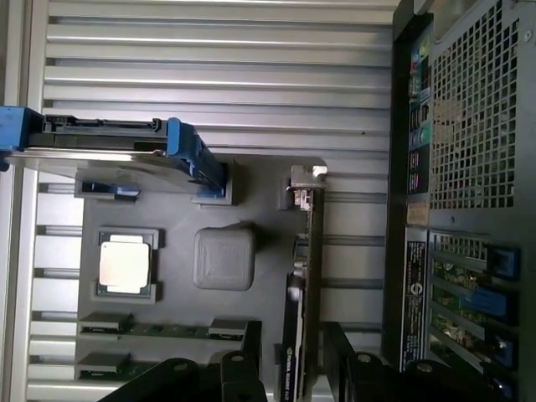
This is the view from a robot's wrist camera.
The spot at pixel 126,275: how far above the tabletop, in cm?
~2.3cm.
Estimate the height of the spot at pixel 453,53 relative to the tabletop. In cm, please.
~8.5cm.
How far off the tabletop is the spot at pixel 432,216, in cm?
~6.2cm.
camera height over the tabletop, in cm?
~30.3cm.
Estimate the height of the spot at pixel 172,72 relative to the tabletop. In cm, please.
~0.0cm.
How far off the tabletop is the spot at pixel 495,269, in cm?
~13.2cm.
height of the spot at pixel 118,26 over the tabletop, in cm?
~0.0cm.
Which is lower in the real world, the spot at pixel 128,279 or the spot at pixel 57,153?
The spot at pixel 128,279.
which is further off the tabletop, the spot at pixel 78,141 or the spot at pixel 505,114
The spot at pixel 78,141.
